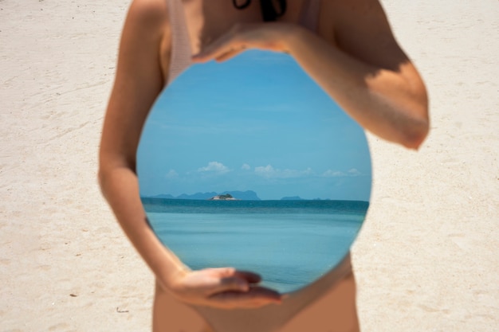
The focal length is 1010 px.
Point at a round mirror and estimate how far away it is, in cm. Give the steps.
Pixel: (254, 169)
Endpoints: (161, 93), (347, 251)
Size in the image = sqrt((347 - 161)^2 + (251 - 93)^2) = 244 px
Physical size ≈ 39.0 cm
Depth = focal length * physical size / size in the image = 1010 * 39.0 / 244 = 161.4 cm
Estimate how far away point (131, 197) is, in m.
1.744
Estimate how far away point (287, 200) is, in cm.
161.5
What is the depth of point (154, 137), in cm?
163.4
